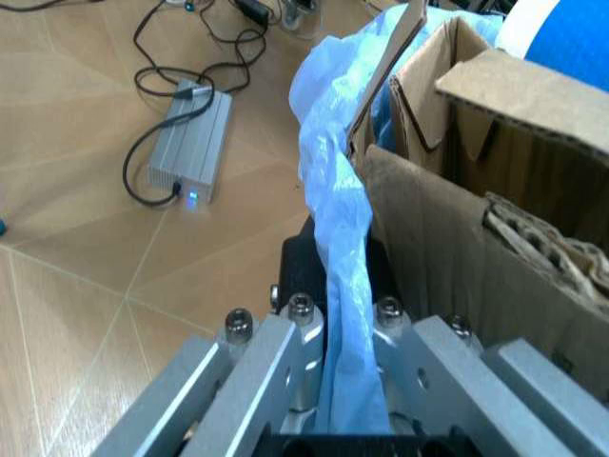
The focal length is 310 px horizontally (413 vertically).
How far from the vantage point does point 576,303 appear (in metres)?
0.085

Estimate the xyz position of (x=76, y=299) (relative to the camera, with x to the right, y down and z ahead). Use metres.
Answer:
(-0.378, 0.085, 0.512)

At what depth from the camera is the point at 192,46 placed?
0.913 m

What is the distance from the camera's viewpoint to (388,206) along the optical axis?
0.391ft

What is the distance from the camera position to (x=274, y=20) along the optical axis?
1.134m

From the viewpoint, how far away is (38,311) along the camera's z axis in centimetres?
48.7

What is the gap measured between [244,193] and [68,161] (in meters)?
0.355

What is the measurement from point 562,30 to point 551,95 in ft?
0.103

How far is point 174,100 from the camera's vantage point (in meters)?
0.726

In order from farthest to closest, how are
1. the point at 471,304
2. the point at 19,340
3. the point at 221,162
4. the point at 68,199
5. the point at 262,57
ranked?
1. the point at 262,57
2. the point at 221,162
3. the point at 68,199
4. the point at 19,340
5. the point at 471,304

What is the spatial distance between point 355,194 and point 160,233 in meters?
0.595

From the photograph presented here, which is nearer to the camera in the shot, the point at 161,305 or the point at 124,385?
the point at 124,385

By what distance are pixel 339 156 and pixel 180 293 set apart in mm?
537

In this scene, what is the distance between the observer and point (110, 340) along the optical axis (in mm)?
502

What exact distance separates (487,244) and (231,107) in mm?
771

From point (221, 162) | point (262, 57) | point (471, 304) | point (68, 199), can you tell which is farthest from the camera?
point (262, 57)

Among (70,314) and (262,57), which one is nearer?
(70,314)

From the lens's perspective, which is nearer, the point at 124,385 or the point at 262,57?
the point at 124,385

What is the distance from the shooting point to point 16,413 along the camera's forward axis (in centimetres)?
42.4

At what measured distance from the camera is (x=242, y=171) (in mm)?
752

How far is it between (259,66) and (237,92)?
0.145m

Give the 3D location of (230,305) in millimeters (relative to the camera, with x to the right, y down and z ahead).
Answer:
(-138, 106, 595)

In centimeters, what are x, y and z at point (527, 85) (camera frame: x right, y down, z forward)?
(6.5, -3.2, 8.8)
